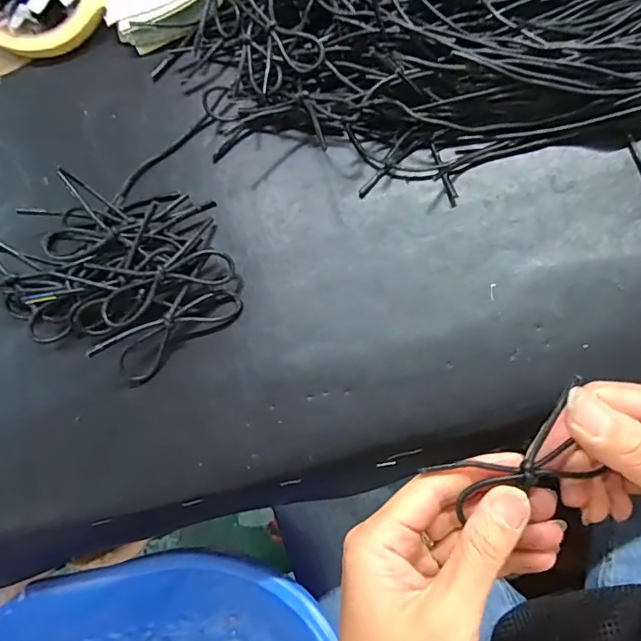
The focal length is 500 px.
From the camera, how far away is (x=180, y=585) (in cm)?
47.9

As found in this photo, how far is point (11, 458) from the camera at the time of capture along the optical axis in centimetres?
28.6

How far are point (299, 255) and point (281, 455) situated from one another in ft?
0.371

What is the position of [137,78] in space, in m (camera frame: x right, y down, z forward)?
(-0.115, -0.154, 0.339)

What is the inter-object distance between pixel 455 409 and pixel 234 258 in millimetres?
151

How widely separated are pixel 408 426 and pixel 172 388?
132 millimetres

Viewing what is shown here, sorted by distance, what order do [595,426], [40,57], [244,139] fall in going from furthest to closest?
[40,57] → [244,139] → [595,426]

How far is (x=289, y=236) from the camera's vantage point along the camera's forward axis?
30.0 cm

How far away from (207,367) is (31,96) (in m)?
0.215

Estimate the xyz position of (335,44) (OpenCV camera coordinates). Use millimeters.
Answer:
(11, -162, 299)

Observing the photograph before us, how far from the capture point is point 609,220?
0.905 feet

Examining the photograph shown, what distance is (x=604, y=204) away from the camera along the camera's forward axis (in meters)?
0.279

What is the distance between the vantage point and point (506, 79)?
0.277 metres

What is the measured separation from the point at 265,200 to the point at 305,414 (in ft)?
0.429

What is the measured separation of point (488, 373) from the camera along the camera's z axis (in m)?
0.265

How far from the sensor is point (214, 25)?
1.074 ft

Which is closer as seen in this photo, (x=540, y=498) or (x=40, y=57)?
(x=540, y=498)

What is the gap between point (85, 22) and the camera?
1.125 ft

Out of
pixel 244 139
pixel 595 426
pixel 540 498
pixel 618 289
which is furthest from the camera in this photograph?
pixel 244 139

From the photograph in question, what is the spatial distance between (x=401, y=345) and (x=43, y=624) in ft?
1.492

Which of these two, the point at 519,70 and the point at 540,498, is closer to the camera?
the point at 540,498

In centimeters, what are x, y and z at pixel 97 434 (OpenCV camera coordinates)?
(-11.8, 6.2, 28.6)

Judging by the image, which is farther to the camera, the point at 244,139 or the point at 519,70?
the point at 244,139
